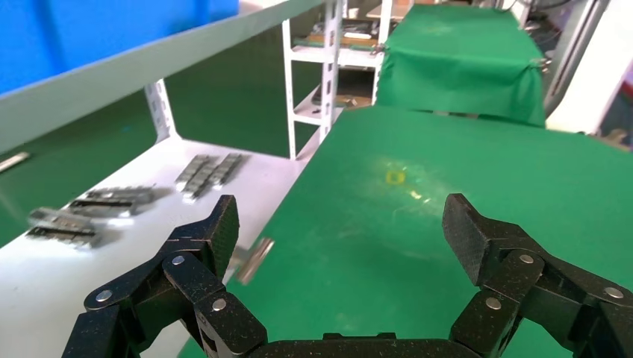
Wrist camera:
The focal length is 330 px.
the surface at <3, 181> depth estimate:
188.6cm.
the surface at <587, 152> depth value:
63.9cm.
the surface at <3, 181> to the surface at <587, 152> dist:
268.3cm.
the surface at <146, 54> depth value:
21.5cm.
